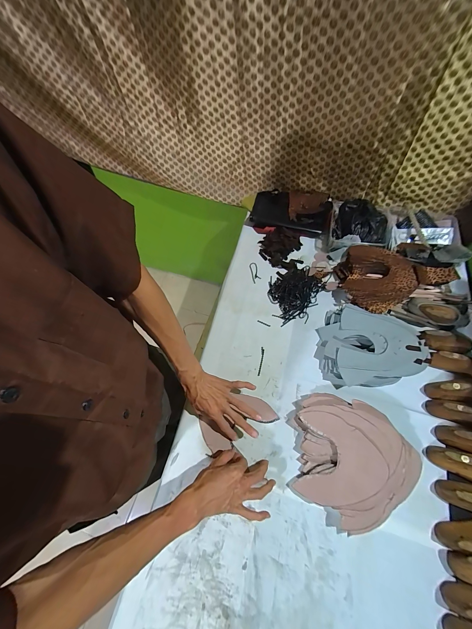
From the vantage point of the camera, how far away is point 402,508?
484 millimetres

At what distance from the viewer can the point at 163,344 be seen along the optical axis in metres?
0.424

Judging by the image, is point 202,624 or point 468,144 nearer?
point 202,624

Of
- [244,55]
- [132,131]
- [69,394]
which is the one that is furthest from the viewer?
[132,131]

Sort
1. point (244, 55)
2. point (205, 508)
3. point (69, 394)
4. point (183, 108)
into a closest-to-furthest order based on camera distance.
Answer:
1. point (69, 394)
2. point (205, 508)
3. point (244, 55)
4. point (183, 108)

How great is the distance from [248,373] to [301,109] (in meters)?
0.755

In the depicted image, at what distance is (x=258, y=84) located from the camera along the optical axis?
668 mm

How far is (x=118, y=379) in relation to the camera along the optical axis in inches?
11.86

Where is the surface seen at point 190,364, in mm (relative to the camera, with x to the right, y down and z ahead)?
(-98, 106, 483)

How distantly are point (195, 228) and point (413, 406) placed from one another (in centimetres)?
116.2

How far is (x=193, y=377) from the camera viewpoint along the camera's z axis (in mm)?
493

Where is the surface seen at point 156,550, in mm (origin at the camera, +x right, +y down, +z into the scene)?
(-113, 334, 318)

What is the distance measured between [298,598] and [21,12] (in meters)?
1.572

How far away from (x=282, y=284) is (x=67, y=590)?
0.682 m

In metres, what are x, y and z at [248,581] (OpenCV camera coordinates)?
(0.020, 0.503, 0.430)

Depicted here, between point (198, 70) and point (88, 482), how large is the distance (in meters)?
0.967

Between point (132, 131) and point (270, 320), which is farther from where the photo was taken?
point (132, 131)

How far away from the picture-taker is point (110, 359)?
0.284 meters

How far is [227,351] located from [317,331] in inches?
9.95

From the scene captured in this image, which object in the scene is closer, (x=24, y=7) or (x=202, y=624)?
(x=202, y=624)

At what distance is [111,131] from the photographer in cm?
86.5

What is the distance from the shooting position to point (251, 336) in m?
0.648

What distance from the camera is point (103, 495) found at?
28.2 cm
